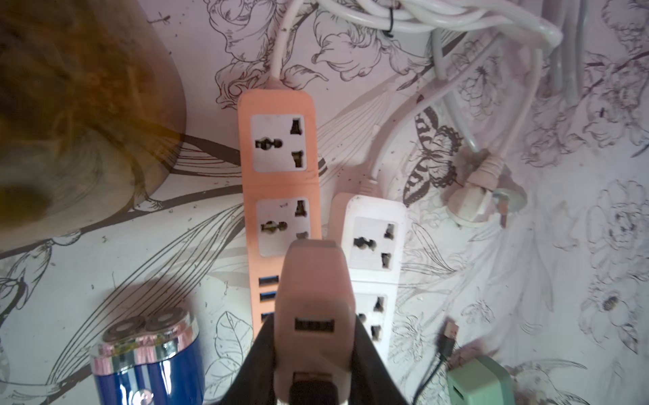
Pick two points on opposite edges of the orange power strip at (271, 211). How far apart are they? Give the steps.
True size ≈ 4.8 cm
Endpoints: (244, 213), (320, 208)
Size in pixels = √((320 − 244)² + (213 − 208)²) = 76 px
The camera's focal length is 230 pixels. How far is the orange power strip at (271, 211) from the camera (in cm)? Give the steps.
Distance = focal length × true size ÷ size in pixels = 230 × 4.8 ÷ 76 = 14.5 cm
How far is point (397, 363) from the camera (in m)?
0.20
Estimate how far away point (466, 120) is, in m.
0.21
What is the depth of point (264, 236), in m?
0.14
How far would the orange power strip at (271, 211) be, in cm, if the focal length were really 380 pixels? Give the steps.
Distance = focal length × true size ÷ size in pixels = 380 × 4.8 ÷ 76 = 24.0 cm
